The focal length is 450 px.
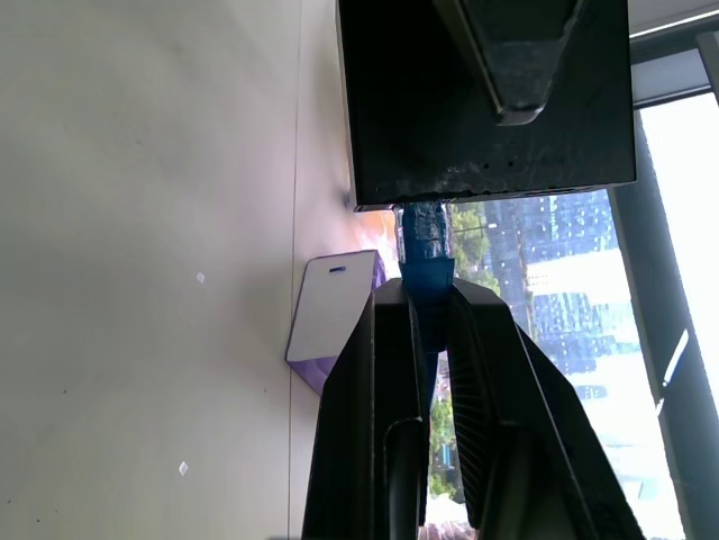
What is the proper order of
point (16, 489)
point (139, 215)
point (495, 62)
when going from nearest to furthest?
1. point (495, 62)
2. point (16, 489)
3. point (139, 215)

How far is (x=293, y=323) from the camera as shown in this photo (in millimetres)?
348

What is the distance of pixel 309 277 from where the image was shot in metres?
0.379

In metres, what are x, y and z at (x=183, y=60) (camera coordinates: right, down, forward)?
(-0.097, -0.119, 0.250)

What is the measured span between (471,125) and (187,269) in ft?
0.631

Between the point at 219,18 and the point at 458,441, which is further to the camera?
the point at 219,18

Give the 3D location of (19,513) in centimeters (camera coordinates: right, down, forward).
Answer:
(-10.7, 7.8, 14.1)

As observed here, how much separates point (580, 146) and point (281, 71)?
345 millimetres

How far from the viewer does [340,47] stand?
8.6 centimetres

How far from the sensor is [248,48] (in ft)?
1.071

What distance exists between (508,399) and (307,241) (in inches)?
13.29

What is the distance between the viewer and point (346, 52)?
0.081 metres

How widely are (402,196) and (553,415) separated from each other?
1.71 inches

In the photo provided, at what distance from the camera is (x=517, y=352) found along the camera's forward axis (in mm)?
67

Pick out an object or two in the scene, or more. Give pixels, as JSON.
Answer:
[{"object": "cable", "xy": [426, 242]}]

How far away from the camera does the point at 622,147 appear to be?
3.27 inches

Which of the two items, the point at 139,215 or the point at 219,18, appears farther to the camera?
the point at 219,18

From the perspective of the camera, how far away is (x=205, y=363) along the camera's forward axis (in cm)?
24.1
